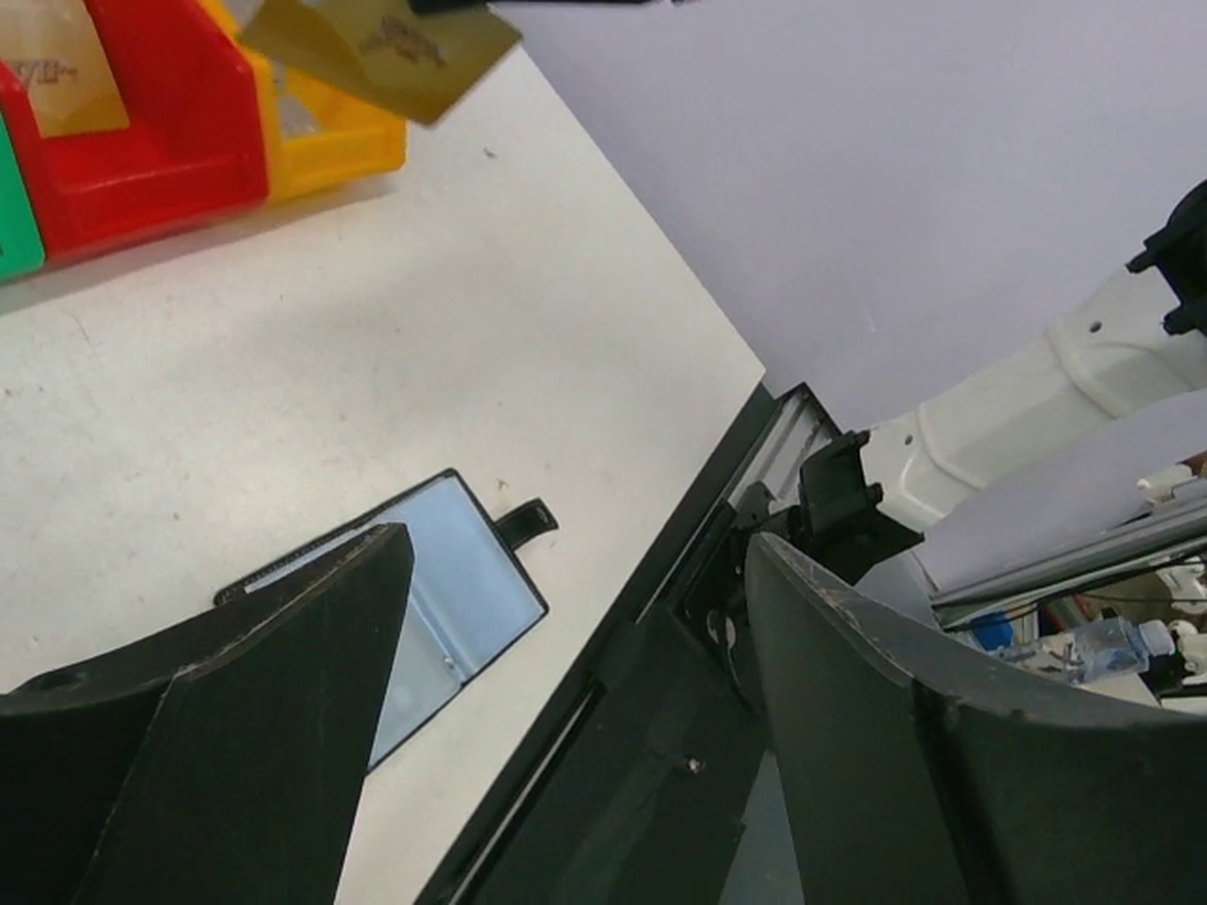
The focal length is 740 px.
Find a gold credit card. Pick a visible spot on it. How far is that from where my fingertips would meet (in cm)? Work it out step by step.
Where the fingertips would meet: at (574, 546), depth ~ 14.9 cm
Gold credit card: at (408, 65), depth ~ 24.2 cm
Ahead = object depth - fingertip depth = 24.2 - 14.9 = 9.3 cm
Right of the fingertips ~ -5.8 cm
Down from the fingertips ~ -14.8 cm
Total distance = sqrt(ahead**2 + right**2 + down**2) = sqrt(9.3**2 + (-5.8)**2 + (-14.8)**2) = 18.4 cm
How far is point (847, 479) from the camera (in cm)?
50.6
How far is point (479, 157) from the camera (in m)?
0.607
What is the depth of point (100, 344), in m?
0.333
